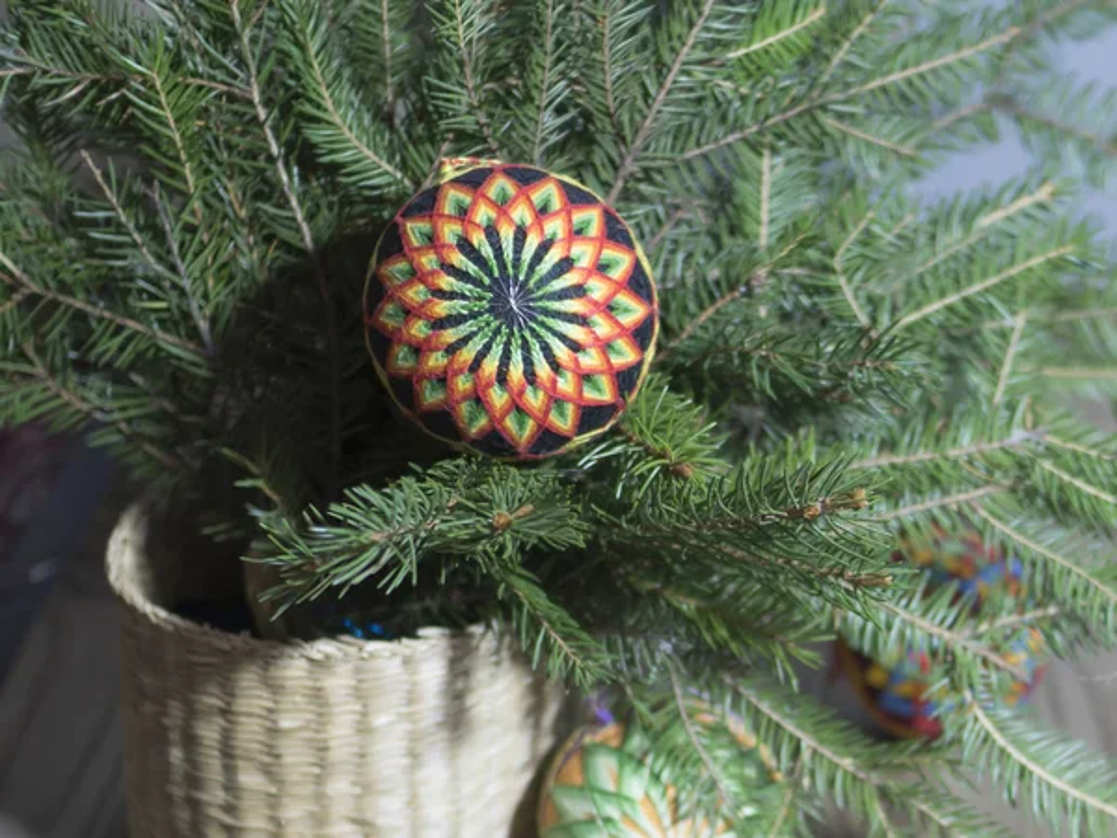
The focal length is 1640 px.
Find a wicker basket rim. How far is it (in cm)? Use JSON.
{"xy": [244, 639], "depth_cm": 47.8}
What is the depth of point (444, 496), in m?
0.43
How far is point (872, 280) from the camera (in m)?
0.54
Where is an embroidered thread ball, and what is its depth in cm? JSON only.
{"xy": [511, 310], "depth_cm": 43.7}
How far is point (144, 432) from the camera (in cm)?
51.8
